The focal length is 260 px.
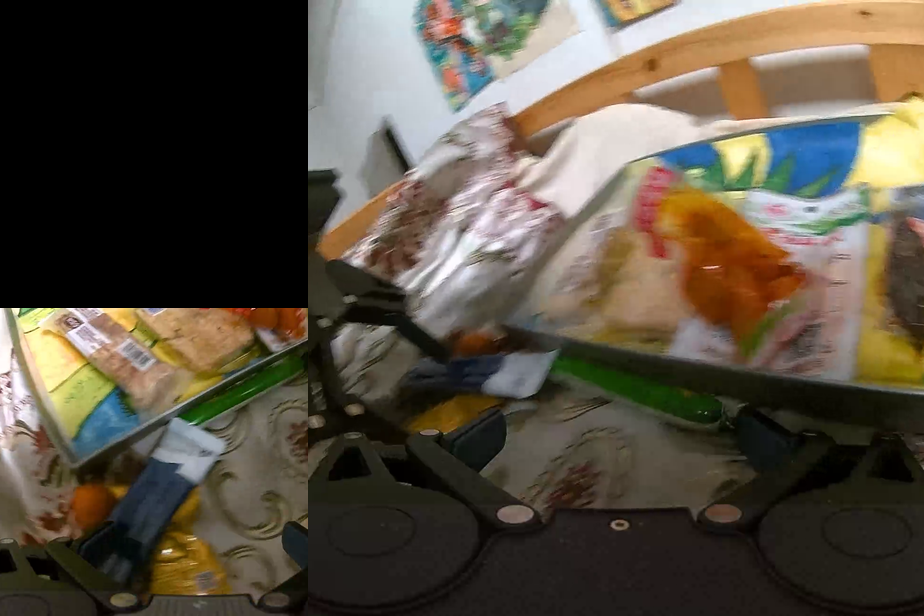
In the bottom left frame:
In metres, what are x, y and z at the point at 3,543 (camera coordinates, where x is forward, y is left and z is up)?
(0.089, 0.062, -0.032)

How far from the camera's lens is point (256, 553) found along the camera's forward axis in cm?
16.9

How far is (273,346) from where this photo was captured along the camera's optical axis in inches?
7.55

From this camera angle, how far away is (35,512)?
195mm

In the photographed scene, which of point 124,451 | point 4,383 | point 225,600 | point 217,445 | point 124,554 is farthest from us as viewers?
point 4,383

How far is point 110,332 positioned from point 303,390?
0.579 feet

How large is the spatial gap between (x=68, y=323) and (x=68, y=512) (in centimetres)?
16.0

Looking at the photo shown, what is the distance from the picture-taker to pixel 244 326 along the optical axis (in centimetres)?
19.5

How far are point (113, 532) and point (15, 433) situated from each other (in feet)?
0.49

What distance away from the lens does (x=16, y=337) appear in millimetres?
210

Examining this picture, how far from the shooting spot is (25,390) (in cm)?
21.7

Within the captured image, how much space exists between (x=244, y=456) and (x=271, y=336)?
0.366 ft

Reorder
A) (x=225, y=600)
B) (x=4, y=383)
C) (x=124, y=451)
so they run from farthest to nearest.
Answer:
(x=4, y=383) → (x=124, y=451) → (x=225, y=600)

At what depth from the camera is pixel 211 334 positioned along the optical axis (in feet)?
0.64

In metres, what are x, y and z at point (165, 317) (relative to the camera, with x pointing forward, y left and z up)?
(0.203, -0.006, 0.126)

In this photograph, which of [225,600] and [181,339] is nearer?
[225,600]

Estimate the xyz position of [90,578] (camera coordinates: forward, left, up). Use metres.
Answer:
(0.072, 0.020, -0.035)

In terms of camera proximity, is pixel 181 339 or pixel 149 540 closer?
pixel 149 540

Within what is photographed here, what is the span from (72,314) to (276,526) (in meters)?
0.25

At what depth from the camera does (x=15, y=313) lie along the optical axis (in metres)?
0.23

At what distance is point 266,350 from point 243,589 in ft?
0.64

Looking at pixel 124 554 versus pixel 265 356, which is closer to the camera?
pixel 124 554

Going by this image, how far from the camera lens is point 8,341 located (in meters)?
0.24
